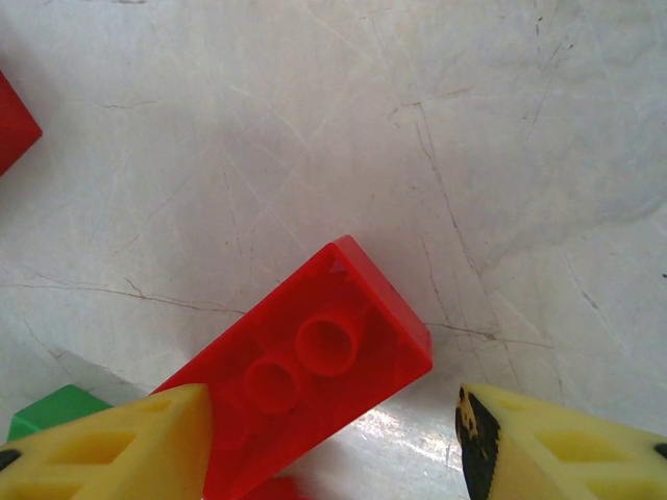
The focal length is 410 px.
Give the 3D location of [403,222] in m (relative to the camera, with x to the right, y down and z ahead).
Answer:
(0.018, -0.007, 0.100)

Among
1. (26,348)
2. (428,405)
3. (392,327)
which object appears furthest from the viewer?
(26,348)

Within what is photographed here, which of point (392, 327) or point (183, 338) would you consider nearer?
point (392, 327)

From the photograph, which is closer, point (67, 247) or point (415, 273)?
point (415, 273)

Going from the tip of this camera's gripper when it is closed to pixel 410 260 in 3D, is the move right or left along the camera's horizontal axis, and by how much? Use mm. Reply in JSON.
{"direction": "right", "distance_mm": 19}

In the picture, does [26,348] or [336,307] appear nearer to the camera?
[336,307]

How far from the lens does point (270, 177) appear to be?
0.11 m

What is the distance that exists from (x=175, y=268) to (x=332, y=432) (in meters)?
0.06

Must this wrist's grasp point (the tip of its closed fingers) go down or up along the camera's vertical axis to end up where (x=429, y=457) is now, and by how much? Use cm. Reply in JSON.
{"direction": "down", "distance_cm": 1.9}

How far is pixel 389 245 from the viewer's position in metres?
0.10

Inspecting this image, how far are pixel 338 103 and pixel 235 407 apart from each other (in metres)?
0.08

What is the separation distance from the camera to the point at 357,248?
0.10 m

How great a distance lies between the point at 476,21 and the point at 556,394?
0.09 meters

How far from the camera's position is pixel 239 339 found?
9.3cm

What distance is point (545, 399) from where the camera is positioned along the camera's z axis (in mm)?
98

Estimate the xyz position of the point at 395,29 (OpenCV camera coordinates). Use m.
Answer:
(0.015, -0.051, 0.094)

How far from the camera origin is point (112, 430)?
0.07 meters

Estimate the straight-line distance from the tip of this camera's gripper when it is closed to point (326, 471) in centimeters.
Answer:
3.4

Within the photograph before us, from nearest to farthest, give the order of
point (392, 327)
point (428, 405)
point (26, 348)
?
point (392, 327), point (428, 405), point (26, 348)

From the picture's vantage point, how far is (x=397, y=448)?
10.8 cm

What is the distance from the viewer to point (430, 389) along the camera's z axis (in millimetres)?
104

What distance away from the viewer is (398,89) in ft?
0.31

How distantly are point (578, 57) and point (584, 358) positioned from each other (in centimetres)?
6.7

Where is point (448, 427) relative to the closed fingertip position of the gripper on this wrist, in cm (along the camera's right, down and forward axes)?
(2.9, 1.0, 1.2)

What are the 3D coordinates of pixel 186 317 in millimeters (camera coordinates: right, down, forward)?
(-41, 19, 117)

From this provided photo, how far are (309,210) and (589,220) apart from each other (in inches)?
2.56

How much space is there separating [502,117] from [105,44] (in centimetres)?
10.5
